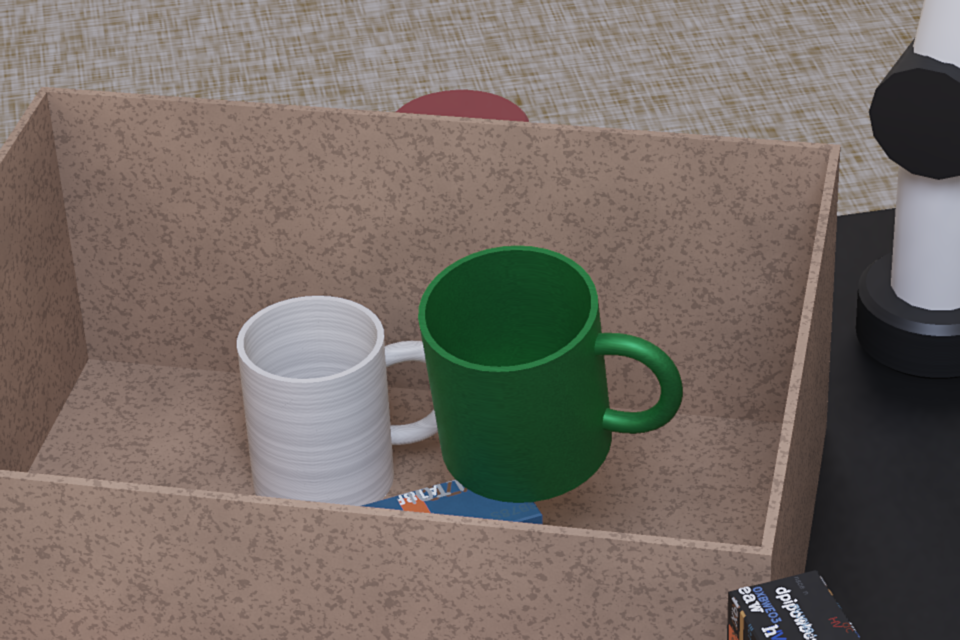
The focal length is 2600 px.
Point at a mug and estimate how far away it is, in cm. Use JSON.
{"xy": [539, 402], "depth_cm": 112.5}
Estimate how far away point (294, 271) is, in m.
1.339
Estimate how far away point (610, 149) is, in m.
1.257
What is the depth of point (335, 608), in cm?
106.0
